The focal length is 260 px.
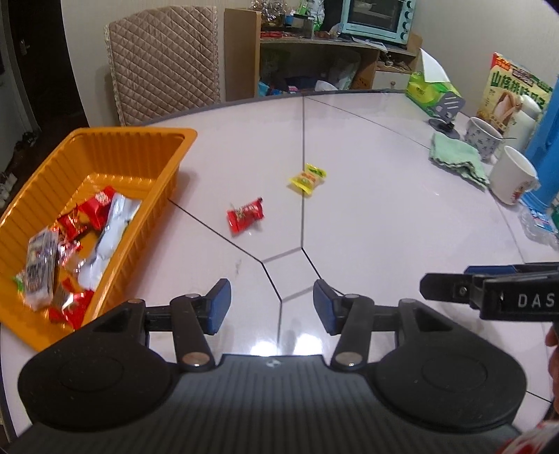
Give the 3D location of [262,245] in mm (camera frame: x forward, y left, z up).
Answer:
(265, 10, -25)

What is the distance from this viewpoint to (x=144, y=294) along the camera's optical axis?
0.219 m

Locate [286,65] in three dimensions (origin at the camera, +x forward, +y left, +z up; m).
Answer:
(1.201, -0.074, 0.823)

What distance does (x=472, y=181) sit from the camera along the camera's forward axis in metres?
0.371

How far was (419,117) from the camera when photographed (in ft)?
1.704

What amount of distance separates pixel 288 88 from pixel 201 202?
3.179 ft

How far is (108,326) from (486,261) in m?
0.393

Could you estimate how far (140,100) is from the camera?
84.8 cm

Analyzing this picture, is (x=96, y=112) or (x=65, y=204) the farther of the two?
(x=96, y=112)

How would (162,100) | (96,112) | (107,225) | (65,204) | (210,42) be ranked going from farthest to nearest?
(96,112)
(162,100)
(210,42)
(65,204)
(107,225)

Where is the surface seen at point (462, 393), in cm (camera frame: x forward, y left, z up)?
(3.7, -4.3, -3.9)

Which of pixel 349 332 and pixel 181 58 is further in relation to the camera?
pixel 181 58

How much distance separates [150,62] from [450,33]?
1.313m

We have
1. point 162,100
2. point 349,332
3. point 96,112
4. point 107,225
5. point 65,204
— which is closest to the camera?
point 349,332

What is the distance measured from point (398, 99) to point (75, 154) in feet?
2.360

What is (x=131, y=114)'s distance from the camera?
86.9cm

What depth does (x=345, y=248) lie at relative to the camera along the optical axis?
0.268m

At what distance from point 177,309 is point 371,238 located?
9.43 inches

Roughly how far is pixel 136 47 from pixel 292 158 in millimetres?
836

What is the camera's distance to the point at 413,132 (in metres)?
0.460

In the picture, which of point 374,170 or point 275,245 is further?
point 374,170

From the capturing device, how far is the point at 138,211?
0.198m

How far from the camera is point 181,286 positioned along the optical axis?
0.750 feet
